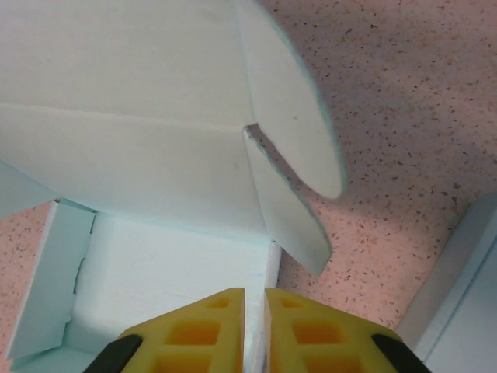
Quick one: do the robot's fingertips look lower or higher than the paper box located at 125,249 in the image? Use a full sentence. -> In the image, the robot's fingertips appear lower than the paper box located at 125,249.
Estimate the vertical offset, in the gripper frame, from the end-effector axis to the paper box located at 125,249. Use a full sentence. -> For the arm to point straight at the paper box located at 125,249, its up/down shift in the gripper's frame is 6.9 cm down.
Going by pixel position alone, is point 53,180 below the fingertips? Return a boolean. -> False.
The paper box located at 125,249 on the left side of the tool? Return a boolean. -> true
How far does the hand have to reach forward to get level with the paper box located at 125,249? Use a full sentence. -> The forward offset of the paper box located at 125,249 from the gripper's fingertips along the gripper's axis is 11.7 cm.
